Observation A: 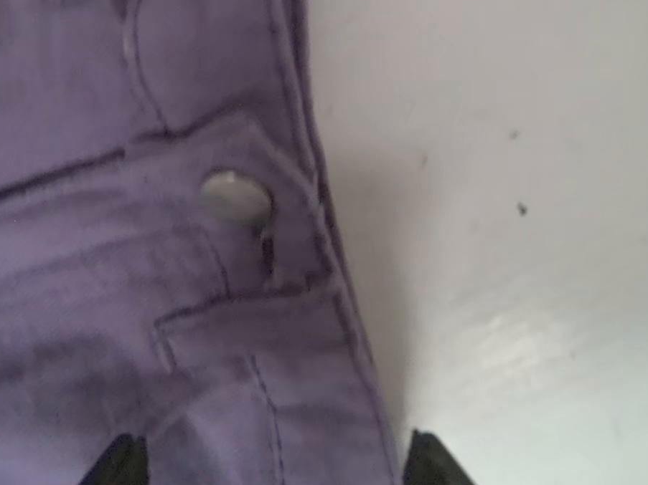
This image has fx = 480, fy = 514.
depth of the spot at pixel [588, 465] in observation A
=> 136mm
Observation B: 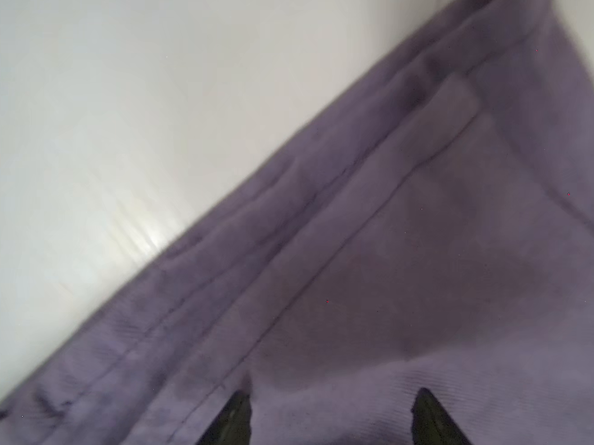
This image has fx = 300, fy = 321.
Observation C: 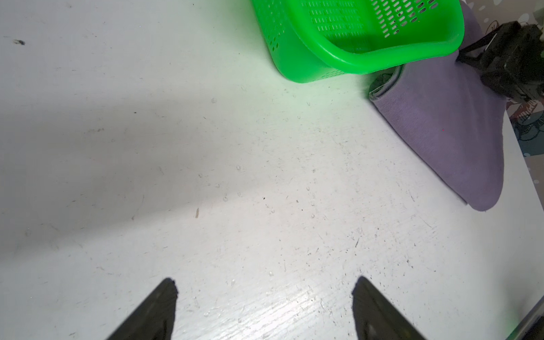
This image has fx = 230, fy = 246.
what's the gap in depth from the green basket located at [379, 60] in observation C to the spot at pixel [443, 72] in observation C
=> 176mm
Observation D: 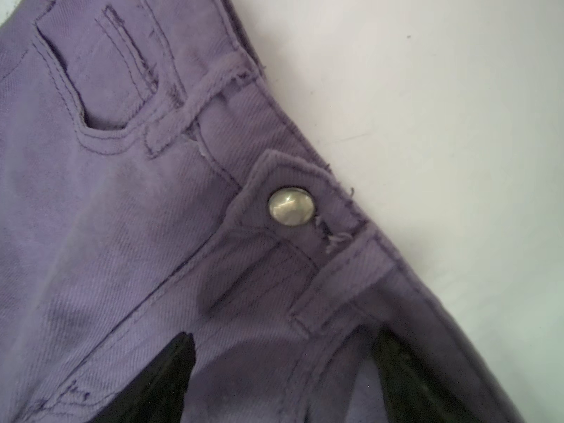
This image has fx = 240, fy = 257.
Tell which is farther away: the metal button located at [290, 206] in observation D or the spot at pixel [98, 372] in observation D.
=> the spot at pixel [98, 372] in observation D
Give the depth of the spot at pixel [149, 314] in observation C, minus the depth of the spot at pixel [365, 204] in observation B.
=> -25mm
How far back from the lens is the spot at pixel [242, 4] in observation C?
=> 265mm
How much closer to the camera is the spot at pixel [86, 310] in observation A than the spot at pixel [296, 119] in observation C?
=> 141mm
